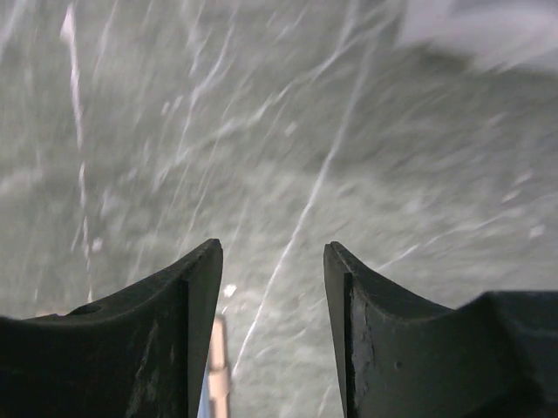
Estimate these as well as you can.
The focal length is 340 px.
**What is the depth value of point 197,132?**
9.9 inches.

**What is the depth value of point 95,238?**
10.6 inches.

**What is the depth value of point 370,285?**
3.6 inches.

**What is the depth value of point 342,197?**
9.8 inches.

**What is the depth value of point 14,158?**
10.5 inches.

**What is the depth value of point 437,272?**
9.9 inches.

